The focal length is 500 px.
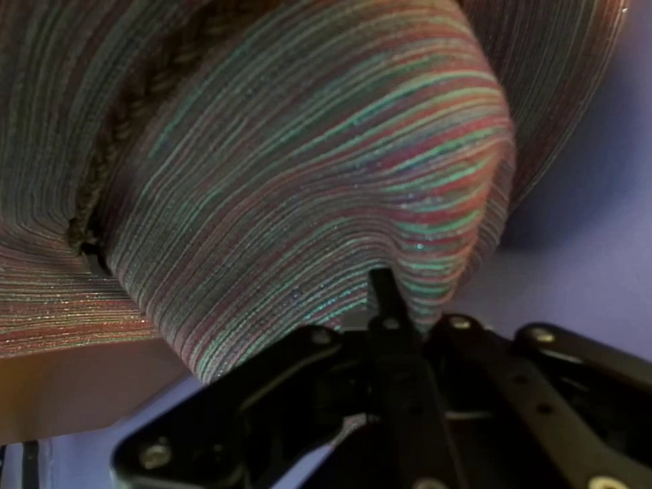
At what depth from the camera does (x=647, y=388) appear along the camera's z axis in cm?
10.3

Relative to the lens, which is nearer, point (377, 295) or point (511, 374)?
point (511, 374)

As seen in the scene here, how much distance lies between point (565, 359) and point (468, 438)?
37 mm

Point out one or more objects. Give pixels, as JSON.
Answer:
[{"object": "crown", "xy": [302, 190]}]

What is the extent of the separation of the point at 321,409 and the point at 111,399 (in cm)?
50.8

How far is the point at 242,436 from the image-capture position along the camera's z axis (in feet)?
0.300

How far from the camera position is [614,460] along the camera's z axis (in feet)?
0.248

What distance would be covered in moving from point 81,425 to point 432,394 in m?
0.613

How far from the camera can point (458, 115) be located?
0.128 metres

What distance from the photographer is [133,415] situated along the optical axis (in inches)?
23.78

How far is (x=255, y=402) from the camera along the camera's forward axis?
97 mm

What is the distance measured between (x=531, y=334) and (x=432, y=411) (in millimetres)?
47

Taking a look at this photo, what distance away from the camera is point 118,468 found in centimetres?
7.8

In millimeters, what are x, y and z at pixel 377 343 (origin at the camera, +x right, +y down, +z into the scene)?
(12, 23, 117)

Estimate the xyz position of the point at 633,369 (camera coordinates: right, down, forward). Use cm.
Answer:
(6.5, 2.7, 10.9)

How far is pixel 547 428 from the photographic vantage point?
8.4 centimetres
